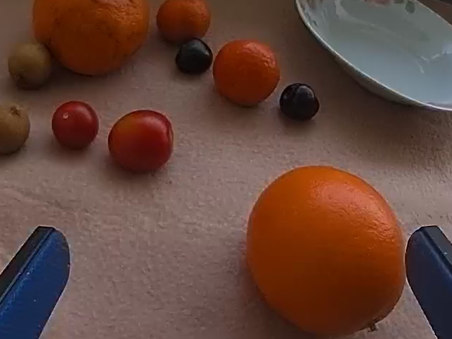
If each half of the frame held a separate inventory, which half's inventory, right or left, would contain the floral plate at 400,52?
right

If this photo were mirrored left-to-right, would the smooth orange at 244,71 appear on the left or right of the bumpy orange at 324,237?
right

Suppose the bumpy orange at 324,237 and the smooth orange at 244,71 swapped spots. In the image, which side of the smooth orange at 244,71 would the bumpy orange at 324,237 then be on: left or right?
left

